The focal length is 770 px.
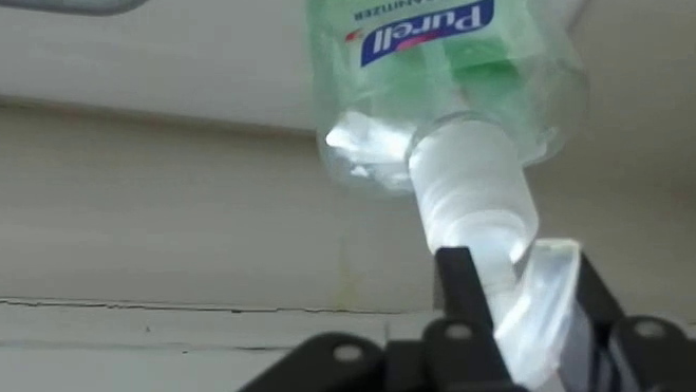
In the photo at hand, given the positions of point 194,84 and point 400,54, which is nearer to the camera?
point 400,54

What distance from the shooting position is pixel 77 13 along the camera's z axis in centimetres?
30.8

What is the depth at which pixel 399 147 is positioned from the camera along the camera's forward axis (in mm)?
201

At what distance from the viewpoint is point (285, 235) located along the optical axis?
1.149 ft

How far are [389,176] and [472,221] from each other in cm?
4.1

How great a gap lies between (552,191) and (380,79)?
24.8cm

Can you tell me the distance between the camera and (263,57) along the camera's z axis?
343 millimetres

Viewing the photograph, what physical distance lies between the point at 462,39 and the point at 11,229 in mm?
204

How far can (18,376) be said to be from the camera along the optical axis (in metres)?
0.298

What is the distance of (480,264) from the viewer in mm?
173

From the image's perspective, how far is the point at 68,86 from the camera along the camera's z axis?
335mm

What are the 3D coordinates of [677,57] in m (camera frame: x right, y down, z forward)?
(0.164, -0.069, 0.381)

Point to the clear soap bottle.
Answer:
(441,45)

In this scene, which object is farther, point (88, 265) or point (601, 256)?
point (601, 256)

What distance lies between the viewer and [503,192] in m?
0.176

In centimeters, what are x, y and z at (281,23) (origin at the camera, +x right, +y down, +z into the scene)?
(-2.8, -7.3, 33.2)

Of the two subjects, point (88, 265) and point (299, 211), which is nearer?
point (88, 265)
